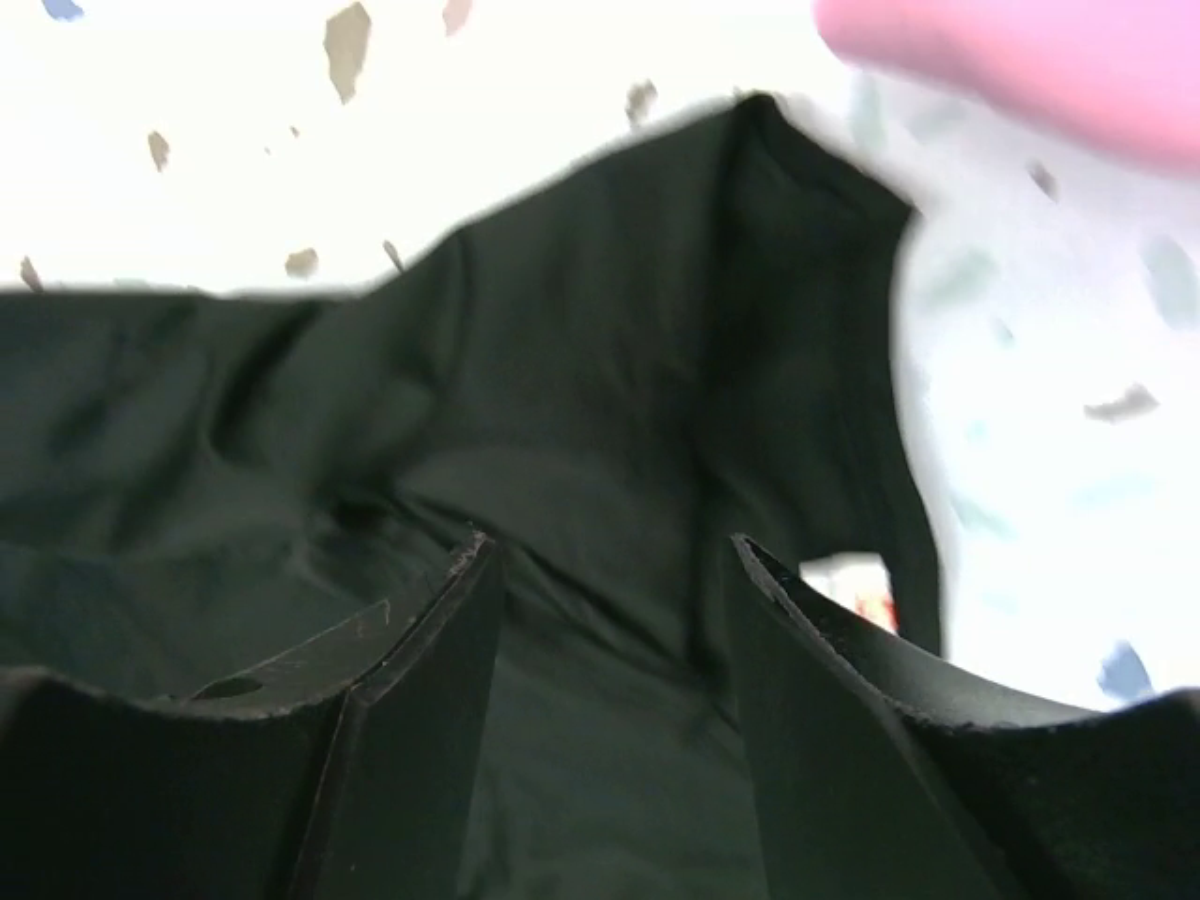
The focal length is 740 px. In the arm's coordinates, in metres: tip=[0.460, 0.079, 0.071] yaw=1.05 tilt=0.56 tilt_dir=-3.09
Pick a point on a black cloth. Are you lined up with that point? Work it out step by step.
Black cloth: pixel (630, 370)
Spot straight below the gripper: (672, 454)
Gap right in the image ≈ -0.010 m
Gap up in the image ≈ 0.023 m
Image right, in the arm's axes = (cos(yaw), sin(yaw)) = (cos(1.05), sin(1.05)) = (0.498, 0.867)
Image up, in the arm's axes = (-sin(yaw), cos(yaw)) = (-0.867, 0.498)
Move = gap right × image right + gap up × image up = -0.010 × (0.498, 0.867) + 0.023 × (-0.867, 0.498) = (-0.025, 0.003) m
New position = tip + move = (0.460, 0.079) + (-0.025, 0.003) = (0.435, 0.082) m
Distance to move = √((-0.025)² + 0.003²) = 0.025 m
Lined up (within 0.02 m)? 0.025 ≥ 0.02, so no
